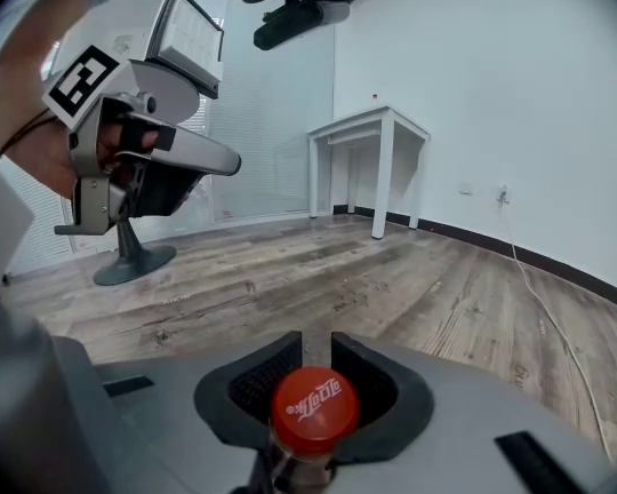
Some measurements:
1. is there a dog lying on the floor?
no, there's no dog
2. I need to know: is the grey-brown wooden plank floor seen at (431, 286) nearer the camera than the spot at pixel (209, 164) is?
No
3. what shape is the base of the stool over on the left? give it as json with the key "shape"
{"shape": "round"}
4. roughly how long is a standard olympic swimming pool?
an olympic swimming pool is 50 metres long.
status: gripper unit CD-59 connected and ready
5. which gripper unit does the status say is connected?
the connected gripper unit is CD-59.
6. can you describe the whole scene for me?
a gripper is holding a bottle with a red cap in a room with a wood-look plank floor and pale walls. a white table stands near the back, and a cable runs down from a wall outlet across the floor. on the left, a hand is holding another device with a black and white square marker on it, near a stool with a round base.
7. What's the as-the-crow-flies distance from the grey-brown wooden plank floor seen at (431, 286) to the spot at pixel (290, 144), in centimetres? Leave out the unit.
139.7
